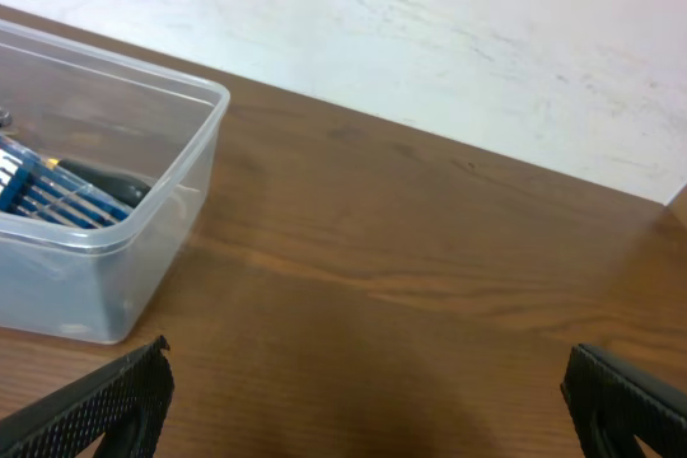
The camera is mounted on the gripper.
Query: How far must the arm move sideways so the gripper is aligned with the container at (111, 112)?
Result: left 199 mm
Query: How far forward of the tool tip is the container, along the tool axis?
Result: 254 mm
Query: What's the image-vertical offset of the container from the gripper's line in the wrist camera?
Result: up 20 mm
